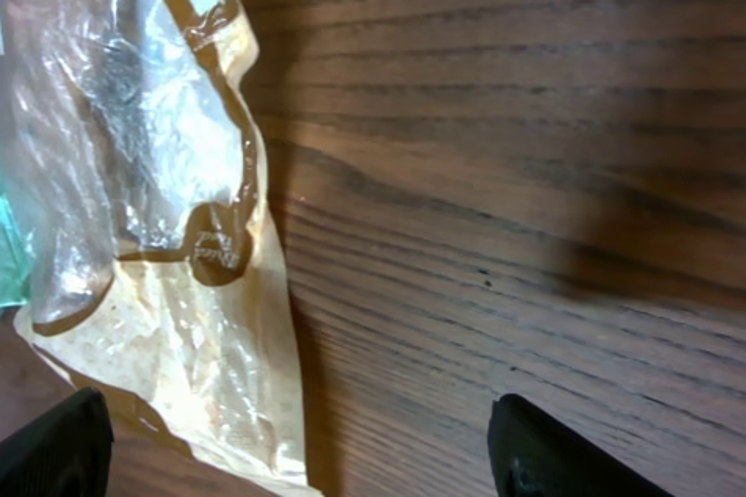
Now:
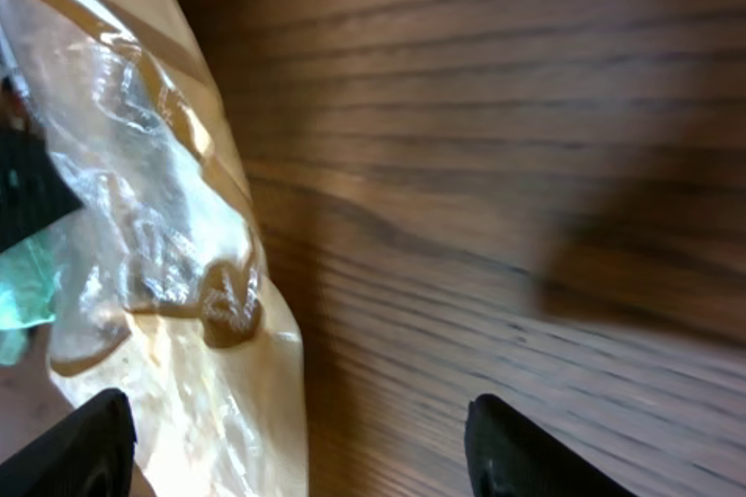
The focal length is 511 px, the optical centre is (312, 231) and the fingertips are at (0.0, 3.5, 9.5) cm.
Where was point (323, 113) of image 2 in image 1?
[294, 64]
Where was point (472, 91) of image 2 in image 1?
[440, 38]
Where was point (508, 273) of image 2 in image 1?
[479, 219]
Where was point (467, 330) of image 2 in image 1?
[438, 276]
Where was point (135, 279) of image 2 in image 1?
[119, 228]
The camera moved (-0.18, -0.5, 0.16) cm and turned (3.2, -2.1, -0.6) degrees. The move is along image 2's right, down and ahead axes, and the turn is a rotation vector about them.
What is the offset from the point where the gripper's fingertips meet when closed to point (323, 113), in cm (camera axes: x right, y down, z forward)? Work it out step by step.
Match in image 1: (294, 64)
Lens distortion: small
Without the rotation = (294, 64) rotated by (-3.2, 2.1, 0.6) degrees = (314, 95)
Parallax in y = 95 − 113 = -18 px
Pixels from centre = 95 − 231 = -136 px
Depth = (focal length × move down − pixels from centre × move ahead) / parallax = (511 × (-0.5) − (-136) × 0.16) / (-18) = (-255.5 − (-21.76)) / (-18) = -233.74 / (-18) = 13.0 cm
Right of the camera = (x − centre x) × depth / focal length = (323 − 312) × 13.0 / 511 = 0.3 cm
Down from the camera = (y − centre y) × depth / focal length = (113 − 231) × 13.0 / 511 = -3.0 cm
From the fingertips = (right, down, depth) − fingertips = (0.3, -3.0, 13.0) − (0.0, 3.5, 9.5) = (0.3, -6.5, 3.5) cm
If I closed now, would that point be between the fingertips? no
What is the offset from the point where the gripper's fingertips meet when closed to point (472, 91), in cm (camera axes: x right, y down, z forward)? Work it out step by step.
Match in image 1: (440, 38)
Lens distortion: small, but the shift is too small to rely on once the turn is undone
Depth by eye ≈ 10.1 cm
Right of the camera = (x − centre x) × depth / focal length = (472 − 312) × 10.1 / 511 = 3.2 cm
Down from the camera = (y − centre y) × depth / focal length = (91 − 231) × 10.1 / 511 = -2.8 cm
From the fingertips = (right, down, depth) − fingertips = (3.2, -2.8, 10.1) − (0.0, 3.5, 9.5) = (3.2, -6.3, 0.6) cm
If I closed now, would that point be between the fingertips? no
